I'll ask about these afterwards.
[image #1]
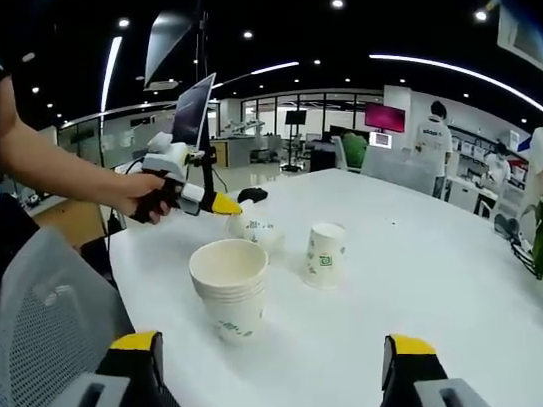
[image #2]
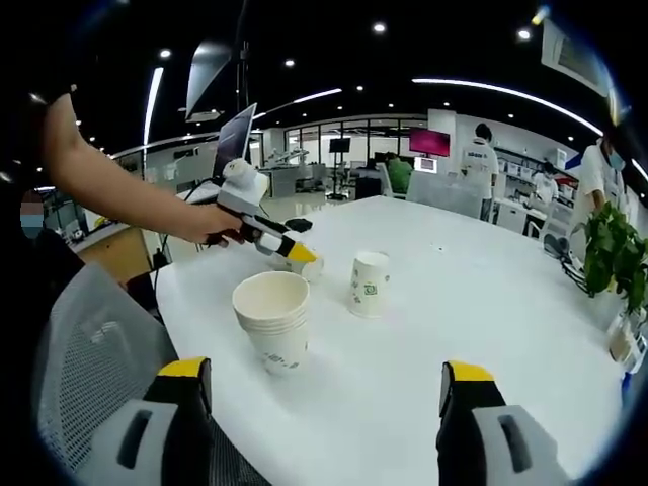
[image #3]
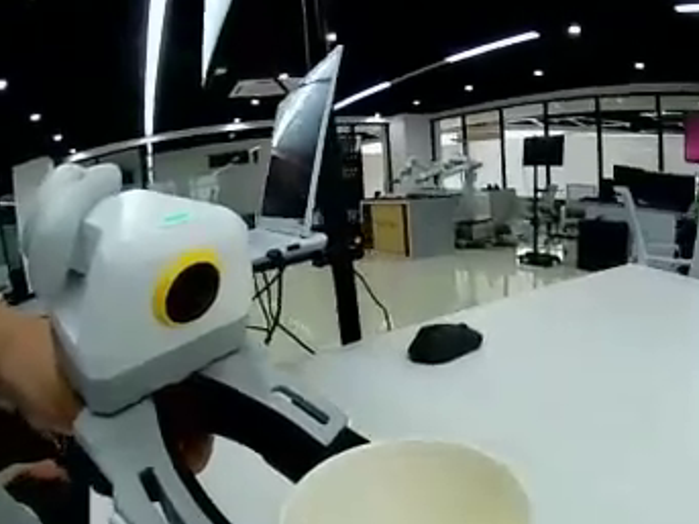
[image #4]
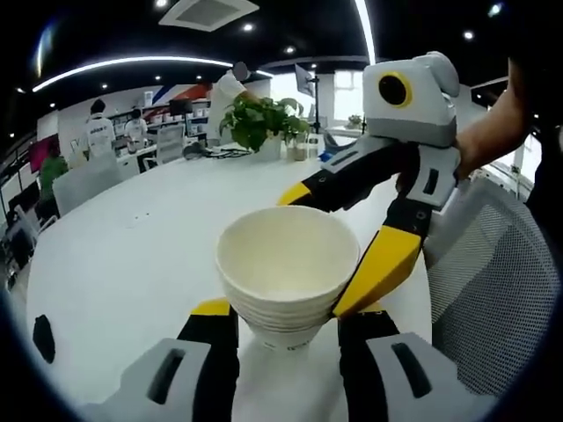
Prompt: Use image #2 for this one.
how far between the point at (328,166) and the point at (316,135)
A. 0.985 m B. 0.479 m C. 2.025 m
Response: A.

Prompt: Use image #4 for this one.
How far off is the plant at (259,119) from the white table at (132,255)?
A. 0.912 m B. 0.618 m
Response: B.

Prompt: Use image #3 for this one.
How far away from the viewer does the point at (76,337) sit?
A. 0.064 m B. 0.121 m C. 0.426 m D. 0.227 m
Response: B.

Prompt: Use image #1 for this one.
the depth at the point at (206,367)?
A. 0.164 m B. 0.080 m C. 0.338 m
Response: A.

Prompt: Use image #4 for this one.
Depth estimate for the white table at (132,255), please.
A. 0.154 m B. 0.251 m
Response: B.

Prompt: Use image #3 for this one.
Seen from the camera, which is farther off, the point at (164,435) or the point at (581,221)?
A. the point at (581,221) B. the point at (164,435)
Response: A.

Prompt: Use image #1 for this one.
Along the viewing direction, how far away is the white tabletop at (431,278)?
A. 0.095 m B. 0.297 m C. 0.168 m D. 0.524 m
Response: B.

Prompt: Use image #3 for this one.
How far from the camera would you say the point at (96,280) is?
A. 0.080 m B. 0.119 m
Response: B.

